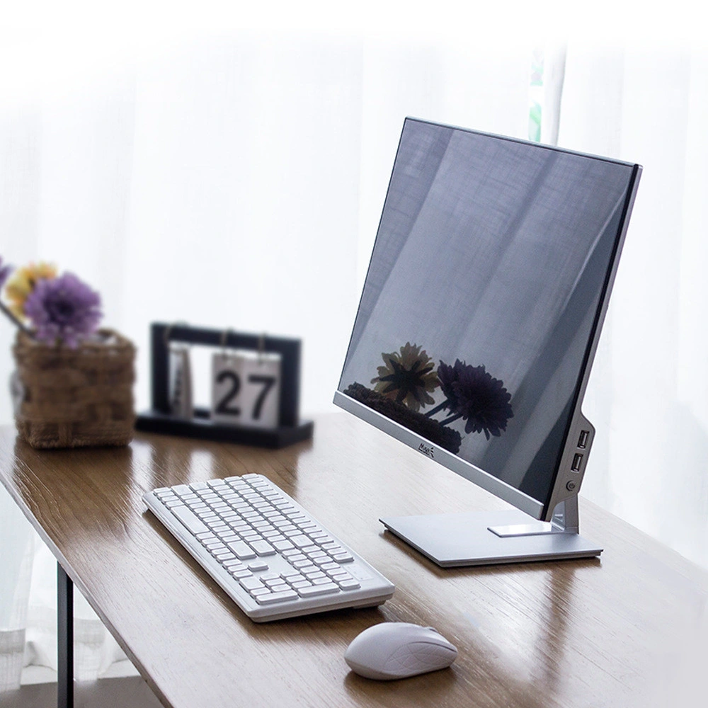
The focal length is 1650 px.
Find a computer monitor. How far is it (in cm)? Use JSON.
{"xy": [490, 330], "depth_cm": 172.8}
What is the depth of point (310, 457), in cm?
208.1
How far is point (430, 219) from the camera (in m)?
1.864
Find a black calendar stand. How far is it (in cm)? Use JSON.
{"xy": [203, 415], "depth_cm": 215.5}
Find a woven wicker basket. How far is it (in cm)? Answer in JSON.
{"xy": [75, 391], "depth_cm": 204.6}
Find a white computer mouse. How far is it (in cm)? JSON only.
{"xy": [398, 651], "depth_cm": 147.0}
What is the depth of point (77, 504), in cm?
183.6
